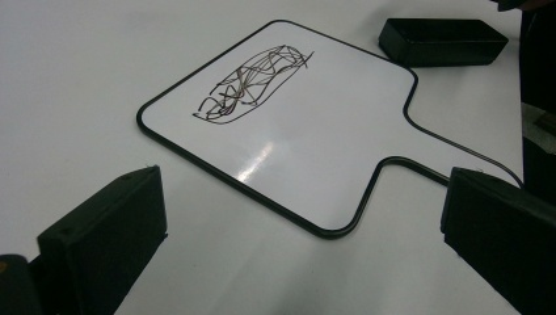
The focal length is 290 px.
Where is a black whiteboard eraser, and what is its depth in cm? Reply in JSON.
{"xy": [420, 42], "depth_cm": 26.6}
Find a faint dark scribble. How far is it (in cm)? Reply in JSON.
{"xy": [252, 83], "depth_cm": 23.4}
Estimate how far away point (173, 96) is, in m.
0.21
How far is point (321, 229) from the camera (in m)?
0.16
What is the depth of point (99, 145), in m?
0.18
